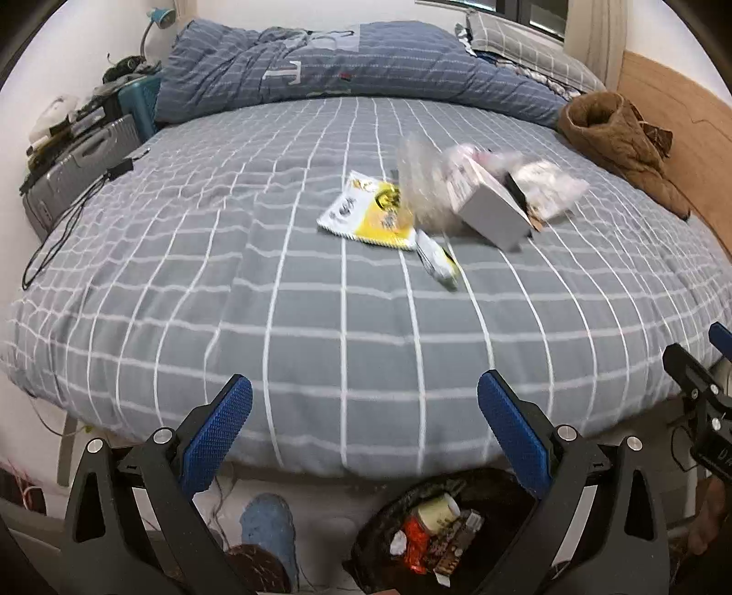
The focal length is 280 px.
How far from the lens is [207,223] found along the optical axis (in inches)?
9.99

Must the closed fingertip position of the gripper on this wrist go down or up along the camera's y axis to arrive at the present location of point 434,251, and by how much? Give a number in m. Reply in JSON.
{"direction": "up", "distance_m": 0.074}

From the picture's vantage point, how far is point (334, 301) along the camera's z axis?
7.46 inches

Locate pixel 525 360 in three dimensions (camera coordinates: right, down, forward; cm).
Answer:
(11.0, 4.0, 16.6)

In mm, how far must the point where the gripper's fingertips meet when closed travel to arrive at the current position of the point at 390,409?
45

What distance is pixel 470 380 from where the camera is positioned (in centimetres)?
16.5

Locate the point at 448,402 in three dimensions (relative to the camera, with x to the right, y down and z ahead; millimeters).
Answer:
(52, 63, 161)

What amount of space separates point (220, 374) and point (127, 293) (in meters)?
0.140

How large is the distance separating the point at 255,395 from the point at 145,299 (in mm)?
142

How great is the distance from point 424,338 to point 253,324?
0.371 ft

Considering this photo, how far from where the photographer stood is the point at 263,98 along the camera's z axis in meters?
0.704

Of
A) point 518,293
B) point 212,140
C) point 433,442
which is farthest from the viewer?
point 212,140

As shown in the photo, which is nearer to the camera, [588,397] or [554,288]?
[588,397]

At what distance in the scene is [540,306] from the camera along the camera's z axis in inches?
7.42

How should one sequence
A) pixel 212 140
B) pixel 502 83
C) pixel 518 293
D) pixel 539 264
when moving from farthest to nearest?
pixel 502 83 > pixel 212 140 > pixel 539 264 > pixel 518 293

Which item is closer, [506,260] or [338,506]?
[506,260]

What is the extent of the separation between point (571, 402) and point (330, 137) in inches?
19.62

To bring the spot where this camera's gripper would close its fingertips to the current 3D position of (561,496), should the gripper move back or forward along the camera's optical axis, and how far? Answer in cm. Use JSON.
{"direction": "back", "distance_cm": 9.1}

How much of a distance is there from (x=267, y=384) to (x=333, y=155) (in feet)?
1.074

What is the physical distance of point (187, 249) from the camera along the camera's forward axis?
0.757ft

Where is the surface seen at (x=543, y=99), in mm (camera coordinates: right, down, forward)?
(624, -702, 636)

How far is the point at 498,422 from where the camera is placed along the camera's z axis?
0.087m

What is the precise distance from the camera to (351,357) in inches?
6.66

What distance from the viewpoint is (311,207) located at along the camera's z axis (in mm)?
269

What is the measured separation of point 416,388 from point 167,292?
213 mm

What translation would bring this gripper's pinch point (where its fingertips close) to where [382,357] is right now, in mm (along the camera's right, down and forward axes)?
(12, 0, 40)

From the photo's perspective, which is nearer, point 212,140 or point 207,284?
point 207,284
